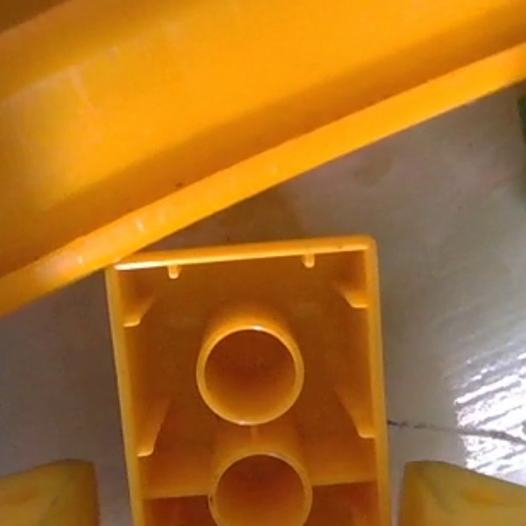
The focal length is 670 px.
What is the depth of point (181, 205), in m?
0.064
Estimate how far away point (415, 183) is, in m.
0.100
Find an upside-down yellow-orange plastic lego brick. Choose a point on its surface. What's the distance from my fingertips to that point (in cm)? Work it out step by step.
Where the fingertips would meet: at (246, 451), depth ≈ 9.5 cm
Upside-down yellow-orange plastic lego brick: at (248, 414), depth ≈ 8.2 cm
Forward = object depth - fingertip depth = 8.2 - 9.5 = -1.3 cm
Right of the fingertips ≈ 0.0 cm
Down from the fingertips ≈ -0.9 cm
Distance = sqrt(forward^2 + right^2 + down^2) = sqrt((-1.3)^2 + 0.0^2 + (-0.9)^2) = 1.6 cm
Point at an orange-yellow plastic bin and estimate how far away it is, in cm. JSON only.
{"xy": [205, 123], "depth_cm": 5.9}
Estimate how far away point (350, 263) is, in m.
0.083
